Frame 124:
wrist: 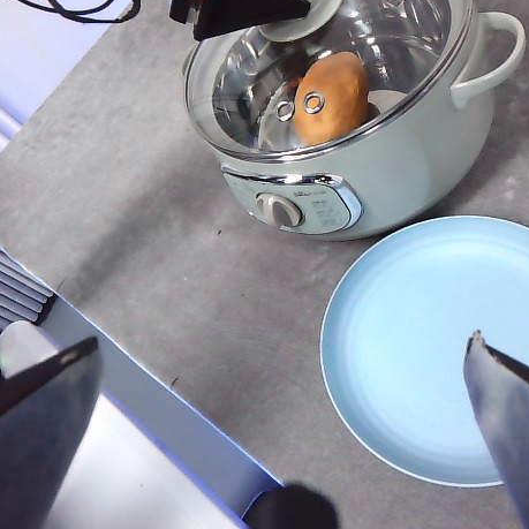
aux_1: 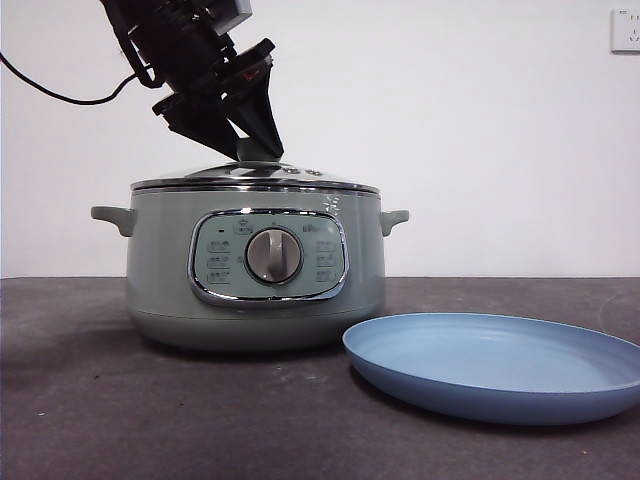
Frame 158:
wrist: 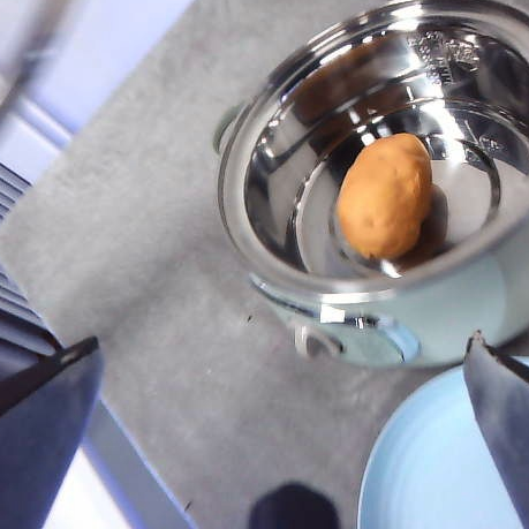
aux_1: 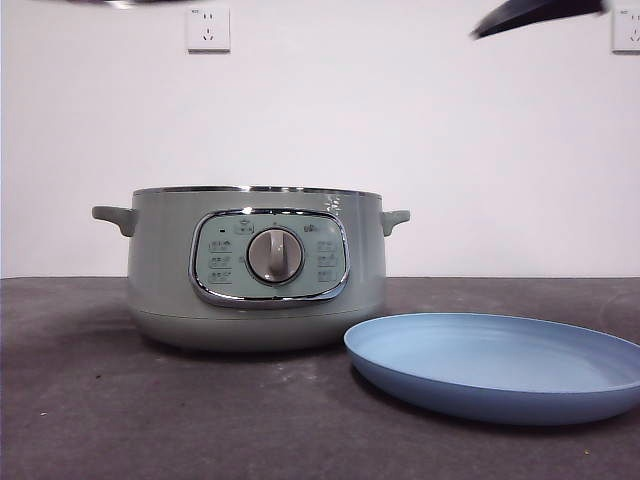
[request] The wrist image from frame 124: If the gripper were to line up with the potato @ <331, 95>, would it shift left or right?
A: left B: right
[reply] B: right
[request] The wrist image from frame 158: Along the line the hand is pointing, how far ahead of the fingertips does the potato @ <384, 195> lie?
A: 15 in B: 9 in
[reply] B: 9 in
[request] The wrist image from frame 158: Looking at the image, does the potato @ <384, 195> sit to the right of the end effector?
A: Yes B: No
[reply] A: Yes
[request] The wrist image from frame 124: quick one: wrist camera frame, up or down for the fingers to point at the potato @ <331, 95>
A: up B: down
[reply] A: up
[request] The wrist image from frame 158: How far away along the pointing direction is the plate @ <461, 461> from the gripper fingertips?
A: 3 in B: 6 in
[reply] B: 6 in
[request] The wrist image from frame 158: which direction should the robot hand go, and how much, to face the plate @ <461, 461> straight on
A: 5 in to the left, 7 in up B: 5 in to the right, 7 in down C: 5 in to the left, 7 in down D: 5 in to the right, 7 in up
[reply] B: 5 in to the right, 7 in down
